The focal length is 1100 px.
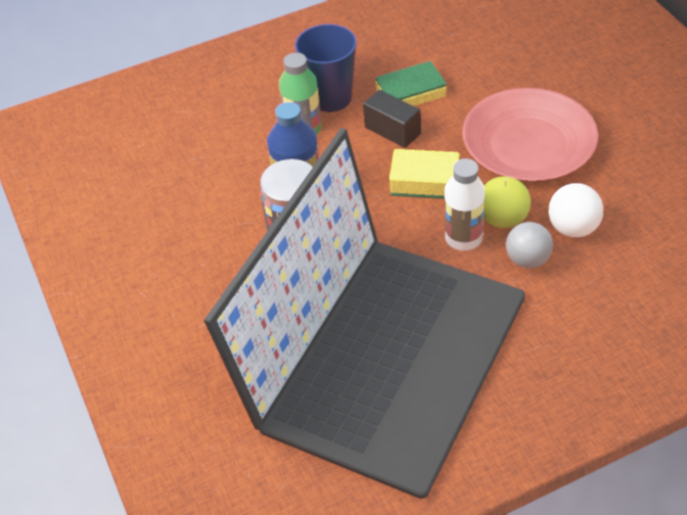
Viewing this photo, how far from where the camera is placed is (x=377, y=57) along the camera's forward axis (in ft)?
5.363

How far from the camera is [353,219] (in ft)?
4.303

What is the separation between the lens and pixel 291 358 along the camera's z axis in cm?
124.5

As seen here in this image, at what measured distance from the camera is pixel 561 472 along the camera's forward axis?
1.167 metres

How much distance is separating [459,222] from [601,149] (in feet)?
0.884

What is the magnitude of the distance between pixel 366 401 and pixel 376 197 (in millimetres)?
326

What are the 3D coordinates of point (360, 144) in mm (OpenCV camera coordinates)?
(23, -156, 1516)

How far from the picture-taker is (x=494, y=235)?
139.1cm

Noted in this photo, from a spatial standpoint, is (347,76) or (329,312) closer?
(329,312)

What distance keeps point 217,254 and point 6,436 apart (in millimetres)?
956

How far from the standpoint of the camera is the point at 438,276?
1.337 metres

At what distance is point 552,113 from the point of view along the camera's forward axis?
59.70 inches

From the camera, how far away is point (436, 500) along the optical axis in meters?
1.157

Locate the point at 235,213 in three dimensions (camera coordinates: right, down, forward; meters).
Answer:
(-0.142, -0.058, 1.447)

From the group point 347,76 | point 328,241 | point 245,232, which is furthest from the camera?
point 347,76

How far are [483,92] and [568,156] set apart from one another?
17.9 cm

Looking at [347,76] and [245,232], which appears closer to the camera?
[245,232]

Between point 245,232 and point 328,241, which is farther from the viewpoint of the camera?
point 245,232

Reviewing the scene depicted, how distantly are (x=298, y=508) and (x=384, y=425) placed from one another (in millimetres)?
131

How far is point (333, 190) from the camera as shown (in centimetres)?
125.7

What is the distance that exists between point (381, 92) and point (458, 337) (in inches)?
16.00

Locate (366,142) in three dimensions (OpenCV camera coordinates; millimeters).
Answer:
(32, -159, 1518)

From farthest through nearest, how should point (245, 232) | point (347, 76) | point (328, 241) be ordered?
point (347, 76) > point (245, 232) > point (328, 241)
